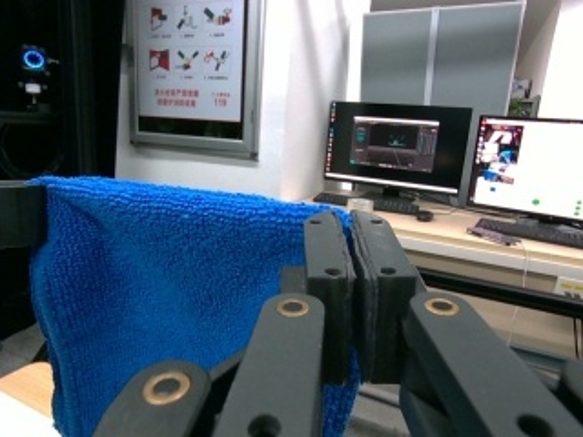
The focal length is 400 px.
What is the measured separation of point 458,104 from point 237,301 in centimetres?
185.5

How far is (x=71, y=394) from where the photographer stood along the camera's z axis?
0.574ft

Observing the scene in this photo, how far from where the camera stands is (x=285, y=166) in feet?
4.93

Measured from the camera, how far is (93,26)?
1429 millimetres

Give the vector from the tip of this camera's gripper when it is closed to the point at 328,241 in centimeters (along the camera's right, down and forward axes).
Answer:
(-0.5, -0.1, -2.1)

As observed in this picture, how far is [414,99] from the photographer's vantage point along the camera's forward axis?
1.83 m

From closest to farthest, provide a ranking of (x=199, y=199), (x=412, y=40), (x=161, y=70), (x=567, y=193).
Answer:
(x=199, y=199) → (x=567, y=193) → (x=161, y=70) → (x=412, y=40)

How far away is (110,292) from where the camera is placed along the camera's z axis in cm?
16.8

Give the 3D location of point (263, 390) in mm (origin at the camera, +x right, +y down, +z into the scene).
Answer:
(-3, 21, 49)

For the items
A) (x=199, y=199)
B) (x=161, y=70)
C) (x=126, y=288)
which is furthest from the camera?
(x=161, y=70)

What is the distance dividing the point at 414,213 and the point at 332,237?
59.36 inches

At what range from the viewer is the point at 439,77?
5.768 ft

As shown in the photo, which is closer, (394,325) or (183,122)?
(394,325)

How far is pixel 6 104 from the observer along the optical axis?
1393 mm

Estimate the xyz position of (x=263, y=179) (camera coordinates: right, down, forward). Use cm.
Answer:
(-10.6, -15.0, 152.4)

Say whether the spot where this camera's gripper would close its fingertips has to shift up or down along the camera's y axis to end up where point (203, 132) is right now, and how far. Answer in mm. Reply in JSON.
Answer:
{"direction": "up", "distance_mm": 354}

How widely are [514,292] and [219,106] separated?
1.19 m

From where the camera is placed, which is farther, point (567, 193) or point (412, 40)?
point (412, 40)

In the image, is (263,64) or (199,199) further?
(263,64)

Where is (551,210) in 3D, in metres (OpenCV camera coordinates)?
(0.950, -0.030, 1.403)

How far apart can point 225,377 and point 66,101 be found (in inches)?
65.06

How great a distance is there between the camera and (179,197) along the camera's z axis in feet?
0.46

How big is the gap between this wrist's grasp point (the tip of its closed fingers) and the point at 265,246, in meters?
0.03

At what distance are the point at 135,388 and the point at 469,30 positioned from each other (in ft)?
6.49

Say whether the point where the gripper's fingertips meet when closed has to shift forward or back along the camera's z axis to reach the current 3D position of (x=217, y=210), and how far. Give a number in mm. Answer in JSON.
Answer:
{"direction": "forward", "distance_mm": 18}

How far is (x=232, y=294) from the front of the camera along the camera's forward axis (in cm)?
14.2

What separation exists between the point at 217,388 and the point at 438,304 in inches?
1.59
